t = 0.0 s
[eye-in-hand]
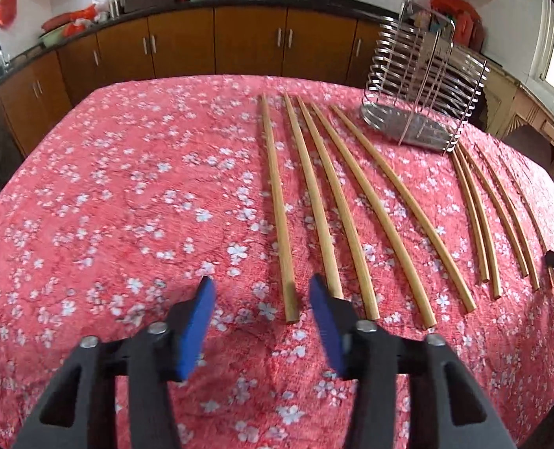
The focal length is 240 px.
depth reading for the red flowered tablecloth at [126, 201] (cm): 15.5
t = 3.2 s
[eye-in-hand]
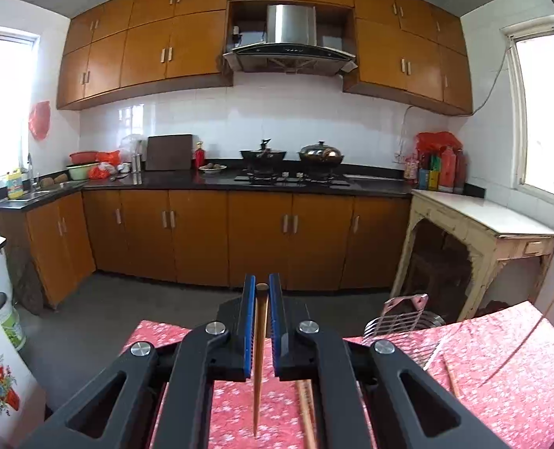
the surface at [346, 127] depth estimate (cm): 179.0
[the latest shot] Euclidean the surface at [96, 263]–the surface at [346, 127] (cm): 230.3
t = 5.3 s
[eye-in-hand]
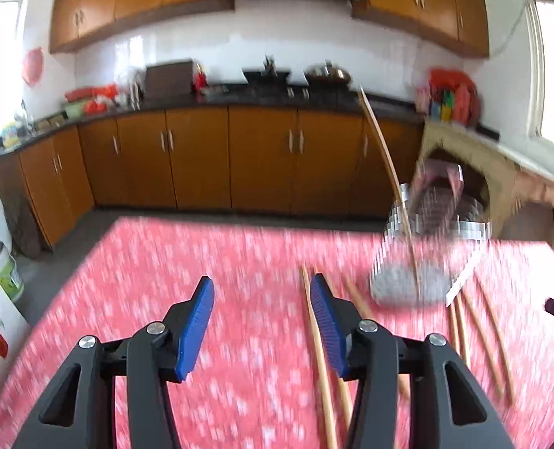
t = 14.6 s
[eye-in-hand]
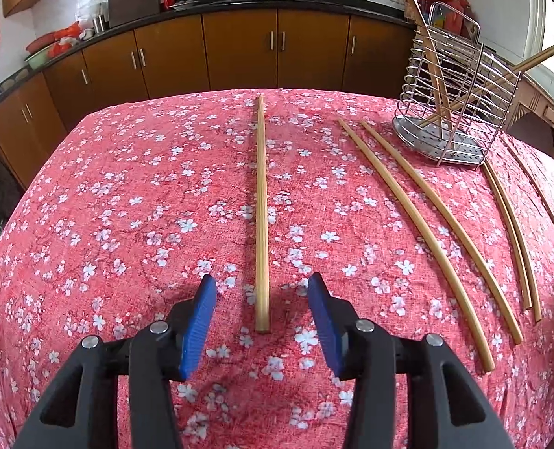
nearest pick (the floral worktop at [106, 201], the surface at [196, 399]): surface at [196, 399]
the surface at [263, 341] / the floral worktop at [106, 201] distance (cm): 16.0
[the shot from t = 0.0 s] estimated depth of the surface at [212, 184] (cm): 17.2
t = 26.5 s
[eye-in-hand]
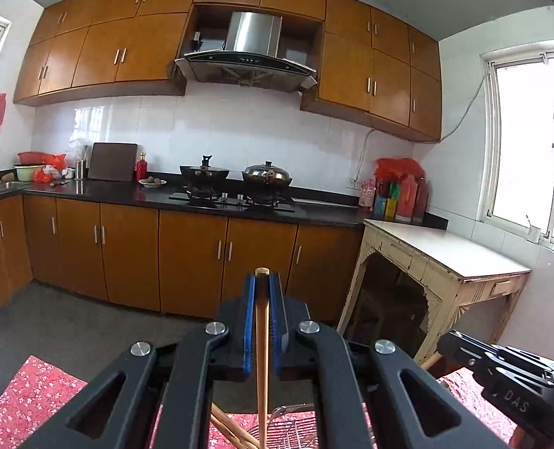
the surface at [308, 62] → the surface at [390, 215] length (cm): 133.4
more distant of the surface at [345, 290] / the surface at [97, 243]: surface at [345, 290]
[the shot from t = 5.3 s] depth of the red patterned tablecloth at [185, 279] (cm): 30.3
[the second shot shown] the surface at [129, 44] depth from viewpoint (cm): 118.1
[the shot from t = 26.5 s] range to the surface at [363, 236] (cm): 134.4
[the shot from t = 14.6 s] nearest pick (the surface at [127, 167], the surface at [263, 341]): surface at [263, 341]
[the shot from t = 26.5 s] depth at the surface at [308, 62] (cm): 152.7
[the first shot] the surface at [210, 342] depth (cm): 10.7
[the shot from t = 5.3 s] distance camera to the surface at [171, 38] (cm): 134.5
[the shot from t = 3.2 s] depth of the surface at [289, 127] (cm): 178.7
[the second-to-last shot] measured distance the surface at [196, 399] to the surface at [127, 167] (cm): 19.5
